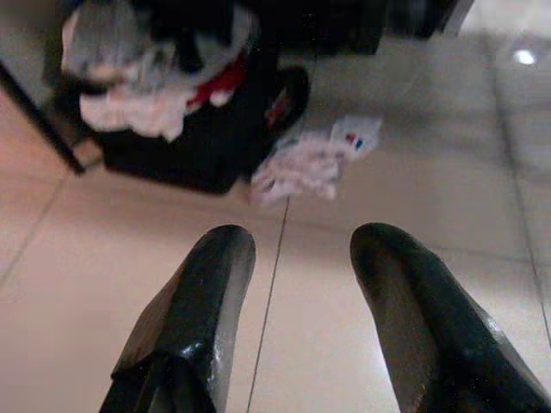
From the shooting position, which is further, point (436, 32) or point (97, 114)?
point (436, 32)

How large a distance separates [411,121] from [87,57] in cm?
75.4

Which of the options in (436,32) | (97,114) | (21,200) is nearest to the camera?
(97,114)

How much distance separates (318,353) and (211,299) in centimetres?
62.6

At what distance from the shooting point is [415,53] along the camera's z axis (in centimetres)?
102.4

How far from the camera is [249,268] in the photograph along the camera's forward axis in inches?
3.69

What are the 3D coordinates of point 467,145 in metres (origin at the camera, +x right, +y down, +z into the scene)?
(0.475, -0.150, 0.874)

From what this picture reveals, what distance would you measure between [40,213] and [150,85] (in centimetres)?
41.4

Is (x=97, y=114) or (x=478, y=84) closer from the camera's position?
(x=97, y=114)

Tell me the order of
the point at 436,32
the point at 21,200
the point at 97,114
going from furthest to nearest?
the point at 436,32 > the point at 21,200 > the point at 97,114

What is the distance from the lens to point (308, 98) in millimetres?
948

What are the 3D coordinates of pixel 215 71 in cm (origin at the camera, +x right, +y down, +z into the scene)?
(-13.0, -28.4, 74.3)

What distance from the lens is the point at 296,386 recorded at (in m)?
0.604

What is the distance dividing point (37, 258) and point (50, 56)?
1.378 ft

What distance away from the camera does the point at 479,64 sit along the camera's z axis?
0.998 meters

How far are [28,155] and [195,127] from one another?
0.480m

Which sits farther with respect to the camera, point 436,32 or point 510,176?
point 436,32

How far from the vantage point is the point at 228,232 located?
9.1cm

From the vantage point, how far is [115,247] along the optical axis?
77.1cm

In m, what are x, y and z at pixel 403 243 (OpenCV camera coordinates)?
(0.029, 0.009, 0.081)

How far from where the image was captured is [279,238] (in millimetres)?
764

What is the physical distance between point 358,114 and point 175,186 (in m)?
0.504

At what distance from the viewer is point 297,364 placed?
623 mm
